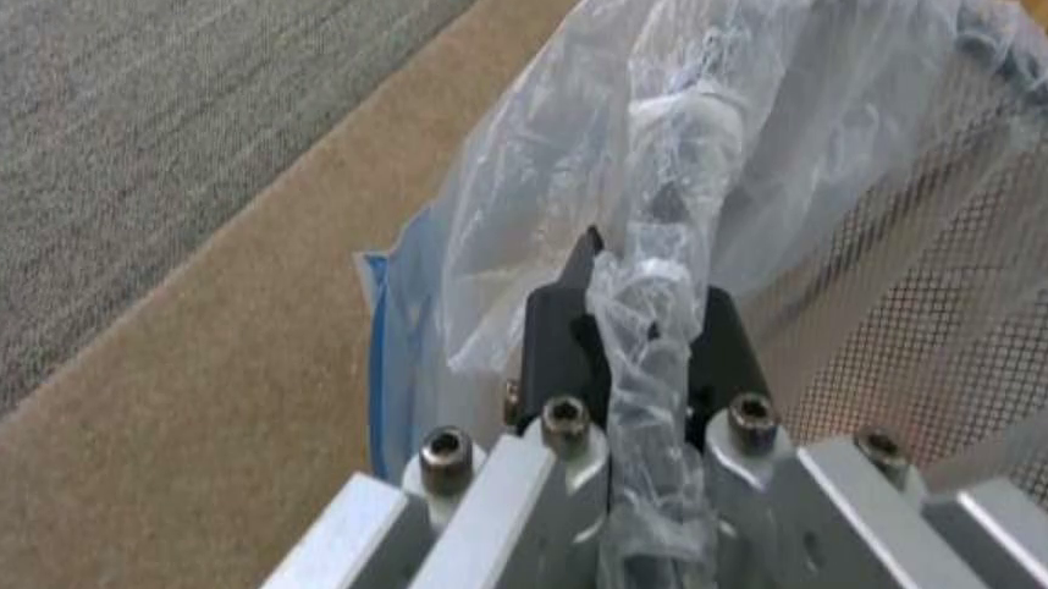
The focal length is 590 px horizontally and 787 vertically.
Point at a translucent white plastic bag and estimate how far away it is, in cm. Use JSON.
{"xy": [694, 133], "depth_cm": 11.9}
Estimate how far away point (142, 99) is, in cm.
51.7
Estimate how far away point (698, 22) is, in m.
0.13
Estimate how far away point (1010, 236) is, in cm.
19.4
